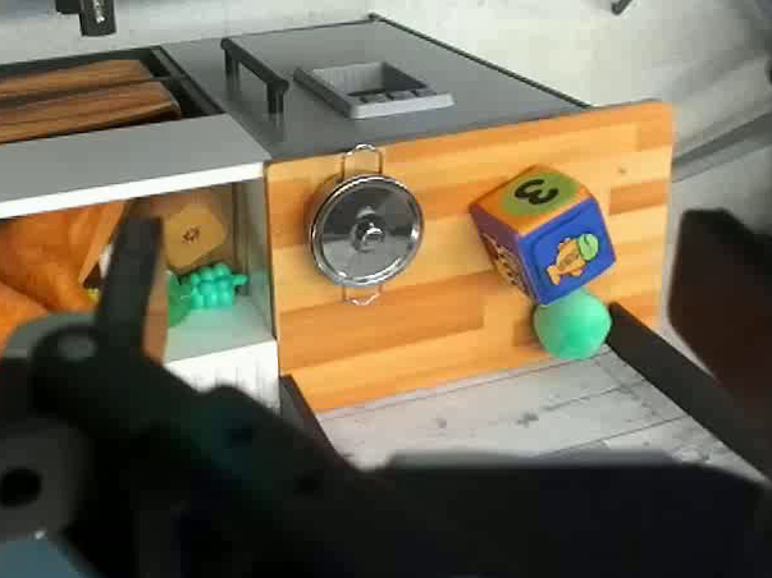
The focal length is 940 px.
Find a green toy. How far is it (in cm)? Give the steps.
Location: (571, 320)
Edges: (541, 341), (607, 312)
Size in the image = sqrt((607 - 541)**2 + (341 - 312)**2) = 72 px
Actual size ~ 6.4 cm
Depth = focal length * actual size / size in the image = 940 * 6.4 / 72 = 83.6 cm
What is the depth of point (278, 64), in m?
1.09
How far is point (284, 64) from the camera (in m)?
1.09
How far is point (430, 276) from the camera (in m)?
0.82
